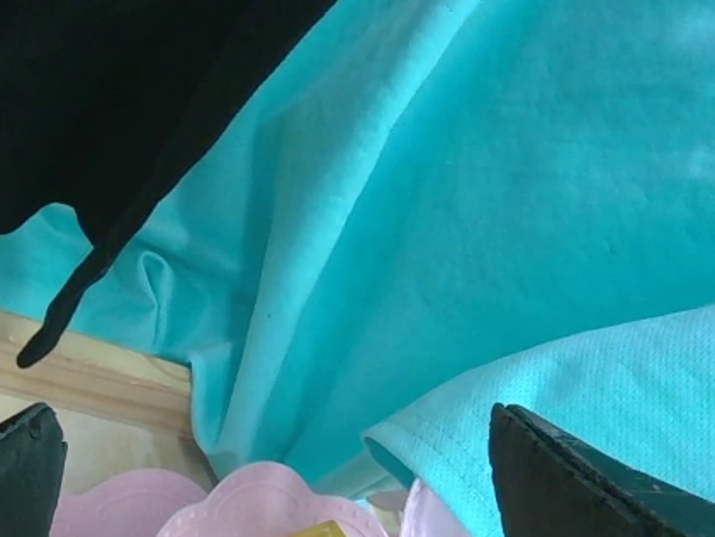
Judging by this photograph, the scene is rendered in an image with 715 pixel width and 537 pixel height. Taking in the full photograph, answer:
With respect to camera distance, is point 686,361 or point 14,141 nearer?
point 686,361

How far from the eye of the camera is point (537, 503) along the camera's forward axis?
122 millimetres

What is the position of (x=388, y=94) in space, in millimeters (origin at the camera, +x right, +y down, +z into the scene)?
(13, -81, 354)

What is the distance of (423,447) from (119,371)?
0.20 metres

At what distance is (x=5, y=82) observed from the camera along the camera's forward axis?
0.26m

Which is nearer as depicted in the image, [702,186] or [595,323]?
[702,186]

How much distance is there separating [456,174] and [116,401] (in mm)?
216

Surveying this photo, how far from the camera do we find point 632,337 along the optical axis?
0.22 m

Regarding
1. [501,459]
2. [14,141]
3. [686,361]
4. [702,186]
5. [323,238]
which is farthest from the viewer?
[323,238]

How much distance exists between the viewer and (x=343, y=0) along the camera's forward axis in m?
0.44

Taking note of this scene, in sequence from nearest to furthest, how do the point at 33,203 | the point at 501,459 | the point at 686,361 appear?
1. the point at 501,459
2. the point at 686,361
3. the point at 33,203

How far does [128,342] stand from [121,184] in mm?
142

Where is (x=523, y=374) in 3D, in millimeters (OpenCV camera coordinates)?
(49, 32, 227)

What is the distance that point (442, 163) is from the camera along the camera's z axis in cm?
34.7

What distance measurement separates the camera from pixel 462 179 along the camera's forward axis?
334 mm

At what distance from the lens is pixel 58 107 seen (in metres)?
0.28

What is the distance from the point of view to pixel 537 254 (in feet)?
0.98

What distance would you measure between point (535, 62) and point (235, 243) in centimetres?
21.0

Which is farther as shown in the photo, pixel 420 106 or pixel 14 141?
pixel 420 106

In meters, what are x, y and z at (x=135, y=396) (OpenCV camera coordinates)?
(-0.122, 0.070, 0.388)

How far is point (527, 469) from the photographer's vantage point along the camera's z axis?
12.7 cm

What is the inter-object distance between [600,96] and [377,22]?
0.15 metres

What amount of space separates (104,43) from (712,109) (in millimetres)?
206
